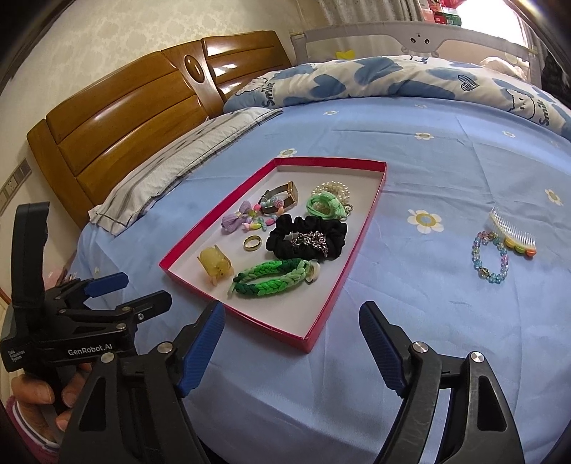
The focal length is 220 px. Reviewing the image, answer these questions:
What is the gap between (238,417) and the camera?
0.128 meters

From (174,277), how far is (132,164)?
0.803 metres

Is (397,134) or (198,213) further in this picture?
(397,134)

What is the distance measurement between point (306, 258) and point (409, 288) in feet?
0.340

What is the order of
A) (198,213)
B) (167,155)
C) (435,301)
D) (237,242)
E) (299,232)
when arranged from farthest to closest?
(167,155) > (198,213) > (237,242) > (299,232) > (435,301)

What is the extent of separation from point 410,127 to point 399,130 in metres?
0.038

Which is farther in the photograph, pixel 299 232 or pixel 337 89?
pixel 337 89

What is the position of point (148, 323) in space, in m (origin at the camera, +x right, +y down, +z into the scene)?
(-0.173, 0.095, 0.216)

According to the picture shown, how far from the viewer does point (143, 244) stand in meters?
0.347

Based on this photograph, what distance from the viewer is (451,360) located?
6.4cm

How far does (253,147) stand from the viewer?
1.821ft

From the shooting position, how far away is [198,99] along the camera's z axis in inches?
34.26

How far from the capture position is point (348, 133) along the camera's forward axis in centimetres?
46.8

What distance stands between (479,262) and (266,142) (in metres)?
0.561

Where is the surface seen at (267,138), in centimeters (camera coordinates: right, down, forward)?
(-6.8, -30.7, 58.0)

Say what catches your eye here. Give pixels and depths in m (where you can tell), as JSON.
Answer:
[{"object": "red-rimmed box", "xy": [322, 286], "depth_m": 0.201}, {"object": "black scrunchie", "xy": [333, 232], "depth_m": 0.226}, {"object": "green braided bracelet", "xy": [271, 276]}, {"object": "glass bead bracelet", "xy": [491, 257]}, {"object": "gold ring", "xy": [252, 243]}, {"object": "clear comb", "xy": [513, 231]}]

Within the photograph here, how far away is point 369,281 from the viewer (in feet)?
0.630

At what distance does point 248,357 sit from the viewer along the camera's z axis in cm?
16.5
